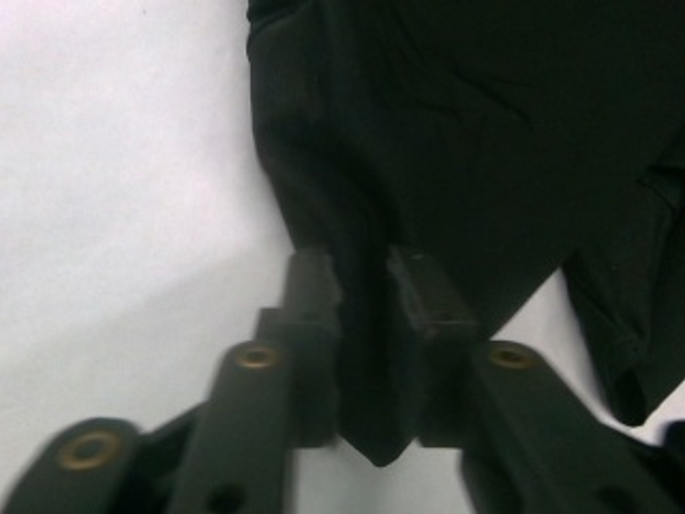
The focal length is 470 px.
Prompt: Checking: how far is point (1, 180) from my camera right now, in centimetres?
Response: approximately 9.8 cm

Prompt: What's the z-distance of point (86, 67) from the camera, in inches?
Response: approximately 4.5 in

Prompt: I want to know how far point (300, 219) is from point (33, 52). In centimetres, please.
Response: approximately 8.2 cm

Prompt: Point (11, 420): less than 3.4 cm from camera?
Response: nope

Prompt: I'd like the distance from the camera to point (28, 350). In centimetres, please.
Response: approximately 8.9 cm

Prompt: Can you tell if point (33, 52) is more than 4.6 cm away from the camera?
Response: yep

